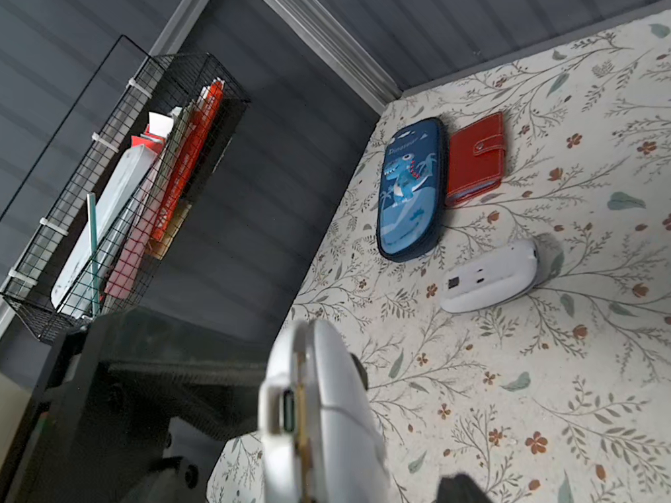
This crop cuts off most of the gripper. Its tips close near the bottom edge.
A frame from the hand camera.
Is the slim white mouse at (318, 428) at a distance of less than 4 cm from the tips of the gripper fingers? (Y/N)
Y.
